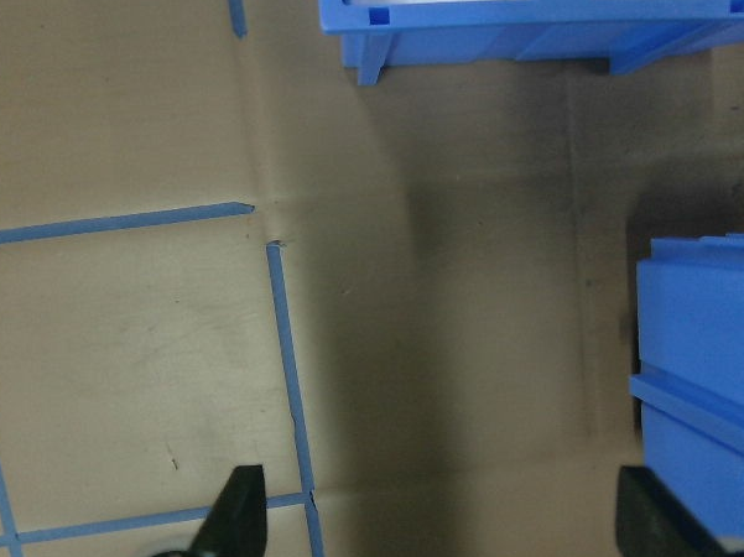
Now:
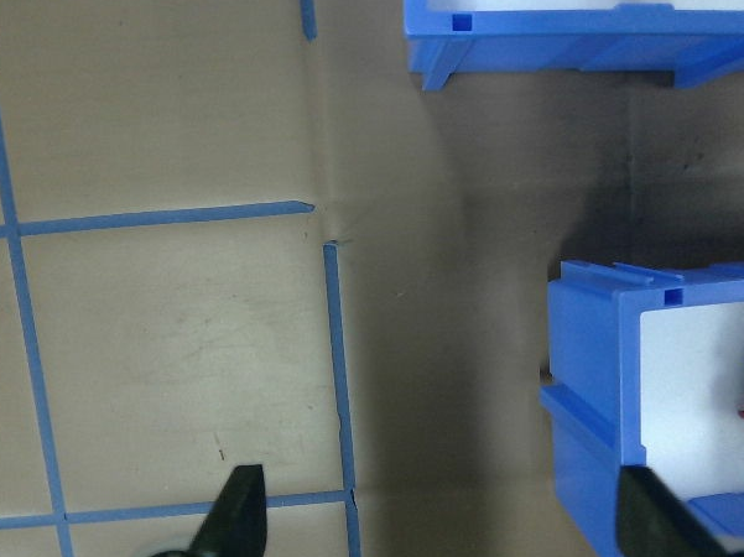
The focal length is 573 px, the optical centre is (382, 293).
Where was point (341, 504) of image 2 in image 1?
[300, 506]
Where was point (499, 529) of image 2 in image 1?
[459, 521]
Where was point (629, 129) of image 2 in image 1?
[568, 116]
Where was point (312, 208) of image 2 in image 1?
[252, 209]
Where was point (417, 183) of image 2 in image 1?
[359, 180]
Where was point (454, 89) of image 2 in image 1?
[391, 83]
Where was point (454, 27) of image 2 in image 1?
[372, 21]
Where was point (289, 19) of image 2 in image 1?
[217, 16]
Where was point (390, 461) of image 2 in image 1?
[347, 460]
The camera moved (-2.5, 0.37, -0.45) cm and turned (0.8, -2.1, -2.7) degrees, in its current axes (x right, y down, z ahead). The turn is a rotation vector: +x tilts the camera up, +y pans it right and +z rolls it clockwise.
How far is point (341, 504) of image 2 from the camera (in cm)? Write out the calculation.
In image 1: (300, 506)
Lens distortion: small
Corrected for the turn = (300, 506) rotated by (-0.8, 2.1, 2.7) degrees = (311, 510)
Parallax in x = 311 - 341 = -30 px
Pixels from centre = 311 - 382 = -71 px
Depth = (focal length * move right - pixels from centre * move ahead) / parallax = (573 * (-2.5) - (-71) * (-0.45)) / (-30) = (-1432.5 - 31.95) / (-30) = -1464.45 / (-30) = 48.8 cm
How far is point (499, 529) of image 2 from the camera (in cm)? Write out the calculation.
In image 1: (459, 521)
Lens distortion: small
Corrected for the turn = (459, 521) rotated by (-0.8, 2.1, 2.7) degrees = (470, 535)
Parallax in x = 470 - 499 = -29 px
Pixels from centre = 470 - 382 = 88 px
Depth = (focal length * move right - pixels from centre * move ahead) / parallax = (573 * (-2.5) - 88 * (-0.45)) / (-29) = (-1432.5 - (-39.6)) / (-29) = -1392.9 / (-29) = 48.0 cm
